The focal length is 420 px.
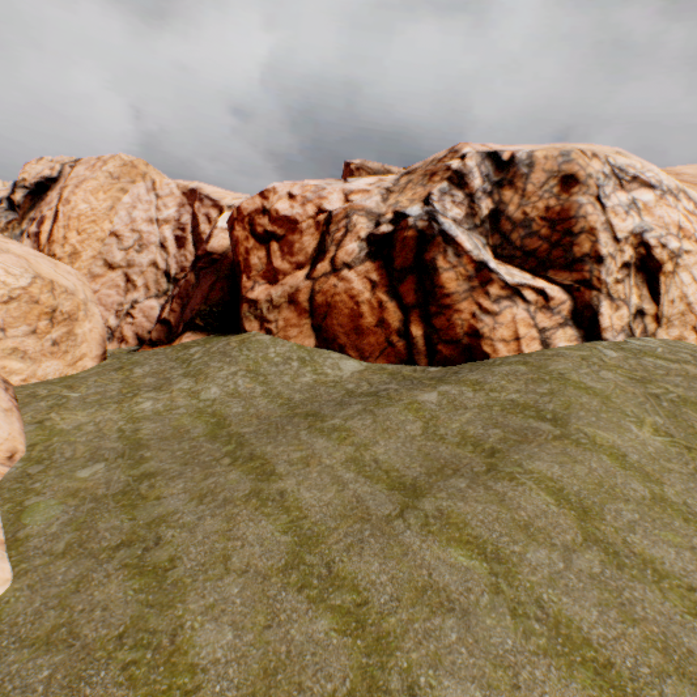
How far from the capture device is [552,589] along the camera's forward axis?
8.32m

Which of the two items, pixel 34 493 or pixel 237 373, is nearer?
pixel 34 493

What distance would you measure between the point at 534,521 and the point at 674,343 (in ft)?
62.2

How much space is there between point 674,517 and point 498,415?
5.87 meters

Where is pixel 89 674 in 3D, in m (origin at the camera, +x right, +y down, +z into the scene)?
(-4.18, 5.26, 6.86)

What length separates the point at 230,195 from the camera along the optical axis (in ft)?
181

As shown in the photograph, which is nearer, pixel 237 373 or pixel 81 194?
pixel 237 373

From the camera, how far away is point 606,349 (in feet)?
67.3

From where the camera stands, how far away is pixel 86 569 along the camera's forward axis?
30.9 ft

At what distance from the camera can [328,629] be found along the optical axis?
756 centimetres

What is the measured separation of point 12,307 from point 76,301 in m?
4.25

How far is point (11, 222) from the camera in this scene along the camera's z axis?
223ft

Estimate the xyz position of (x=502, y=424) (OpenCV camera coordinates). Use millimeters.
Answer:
(5468, 2674, 14690)

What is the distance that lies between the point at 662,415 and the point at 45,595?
19217 mm

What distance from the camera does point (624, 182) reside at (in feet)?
76.2

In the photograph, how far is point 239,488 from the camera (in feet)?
39.5

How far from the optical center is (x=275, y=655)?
278 inches

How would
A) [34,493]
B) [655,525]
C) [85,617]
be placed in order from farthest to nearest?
[34,493], [655,525], [85,617]

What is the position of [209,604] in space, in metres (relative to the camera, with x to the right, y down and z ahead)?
(-2.67, 4.94, 8.15)

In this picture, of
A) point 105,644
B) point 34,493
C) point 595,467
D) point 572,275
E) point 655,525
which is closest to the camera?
point 105,644

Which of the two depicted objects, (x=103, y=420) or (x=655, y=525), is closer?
(x=655, y=525)

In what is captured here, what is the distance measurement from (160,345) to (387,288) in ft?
80.5

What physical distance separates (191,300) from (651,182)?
34.4m
